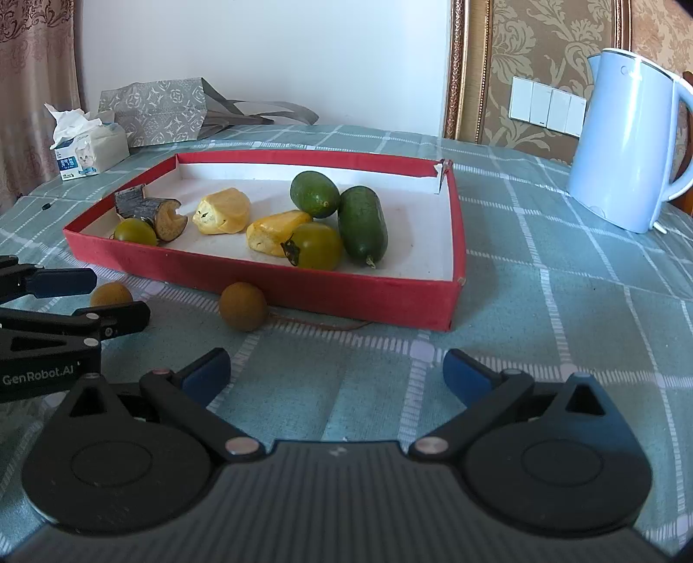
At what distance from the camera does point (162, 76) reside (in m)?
0.734

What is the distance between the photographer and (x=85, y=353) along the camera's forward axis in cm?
9.8

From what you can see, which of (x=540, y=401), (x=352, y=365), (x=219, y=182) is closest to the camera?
(x=540, y=401)

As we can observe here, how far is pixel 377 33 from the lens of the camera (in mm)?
570

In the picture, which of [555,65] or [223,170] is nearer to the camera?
[223,170]

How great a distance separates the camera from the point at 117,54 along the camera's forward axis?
0.700 m

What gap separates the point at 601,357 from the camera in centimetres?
14.9

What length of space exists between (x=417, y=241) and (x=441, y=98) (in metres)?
0.565

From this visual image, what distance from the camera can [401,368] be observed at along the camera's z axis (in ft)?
0.509

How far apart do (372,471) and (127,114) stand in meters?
0.694

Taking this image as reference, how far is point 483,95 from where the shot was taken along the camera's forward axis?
1.686 ft

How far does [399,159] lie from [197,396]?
0.279 m

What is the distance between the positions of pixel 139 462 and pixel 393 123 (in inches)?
30.51

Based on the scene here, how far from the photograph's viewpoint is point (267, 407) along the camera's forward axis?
137 millimetres

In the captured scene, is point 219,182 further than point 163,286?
Yes

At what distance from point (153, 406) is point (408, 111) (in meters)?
0.753

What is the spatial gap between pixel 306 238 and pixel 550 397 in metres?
0.153

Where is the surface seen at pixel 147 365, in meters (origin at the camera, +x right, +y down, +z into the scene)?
(-0.103, 0.050, 0.152)

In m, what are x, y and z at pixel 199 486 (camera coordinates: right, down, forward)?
(-0.023, 0.036, 0.042)

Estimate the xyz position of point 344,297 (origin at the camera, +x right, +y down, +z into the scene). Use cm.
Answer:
(0.4, 1.1, 16.8)

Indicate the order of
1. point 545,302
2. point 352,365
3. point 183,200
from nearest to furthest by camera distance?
point 352,365, point 545,302, point 183,200

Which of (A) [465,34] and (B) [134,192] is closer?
(B) [134,192]

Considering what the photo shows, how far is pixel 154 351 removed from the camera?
0.524 feet
